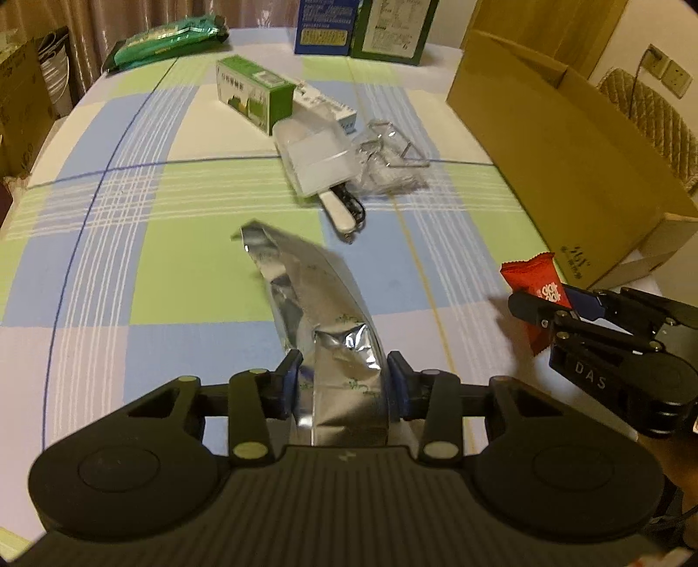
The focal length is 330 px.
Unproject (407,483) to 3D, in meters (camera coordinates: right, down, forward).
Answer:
(0.011, 0.038, 0.051)

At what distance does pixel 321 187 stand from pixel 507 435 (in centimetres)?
23.3

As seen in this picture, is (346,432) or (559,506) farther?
(346,432)

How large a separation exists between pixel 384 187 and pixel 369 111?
0.15 m

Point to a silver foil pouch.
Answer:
(314, 301)

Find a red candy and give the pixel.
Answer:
[535,286]

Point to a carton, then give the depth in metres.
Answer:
[567,144], 0.236 metres

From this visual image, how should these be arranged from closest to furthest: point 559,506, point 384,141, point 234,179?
point 559,506
point 234,179
point 384,141

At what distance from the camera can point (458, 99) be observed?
0.39m

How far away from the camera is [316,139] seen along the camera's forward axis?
27.6 centimetres

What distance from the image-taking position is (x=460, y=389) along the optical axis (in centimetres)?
8.9

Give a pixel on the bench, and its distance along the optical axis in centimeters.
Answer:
(131, 271), 21.0 centimeters

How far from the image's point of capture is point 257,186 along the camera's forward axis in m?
0.27

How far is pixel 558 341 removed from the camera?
0.455ft

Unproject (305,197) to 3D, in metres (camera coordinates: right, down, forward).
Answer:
(-0.034, -0.067, 0.261)

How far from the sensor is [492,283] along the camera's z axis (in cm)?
25.7

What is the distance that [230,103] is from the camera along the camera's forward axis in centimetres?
32.3

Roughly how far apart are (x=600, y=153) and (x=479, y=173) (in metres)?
0.15

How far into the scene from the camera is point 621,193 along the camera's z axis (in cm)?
19.1

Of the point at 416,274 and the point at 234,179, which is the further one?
the point at 234,179

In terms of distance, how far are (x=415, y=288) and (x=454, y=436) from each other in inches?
7.13
